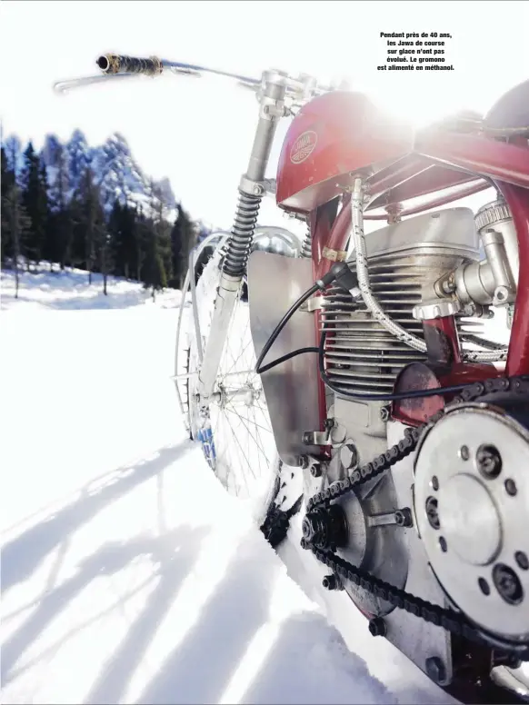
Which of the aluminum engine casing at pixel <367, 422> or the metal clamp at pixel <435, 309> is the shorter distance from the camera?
the metal clamp
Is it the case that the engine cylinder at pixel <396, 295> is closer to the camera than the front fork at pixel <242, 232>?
yes
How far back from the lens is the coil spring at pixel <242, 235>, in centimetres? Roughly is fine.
approximately 97 cm
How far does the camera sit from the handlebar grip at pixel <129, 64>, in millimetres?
approximately 800 mm
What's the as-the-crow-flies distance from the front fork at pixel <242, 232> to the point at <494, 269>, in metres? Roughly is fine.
approximately 0.49 m
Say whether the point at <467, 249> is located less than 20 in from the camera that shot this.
no
